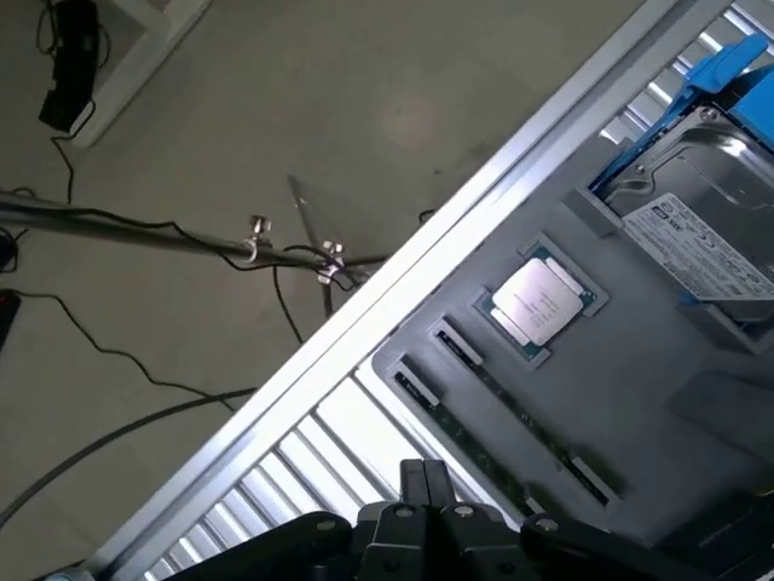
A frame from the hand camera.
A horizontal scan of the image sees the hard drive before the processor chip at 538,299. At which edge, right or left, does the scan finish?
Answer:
left
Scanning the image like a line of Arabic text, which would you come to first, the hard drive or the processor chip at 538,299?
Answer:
the hard drive
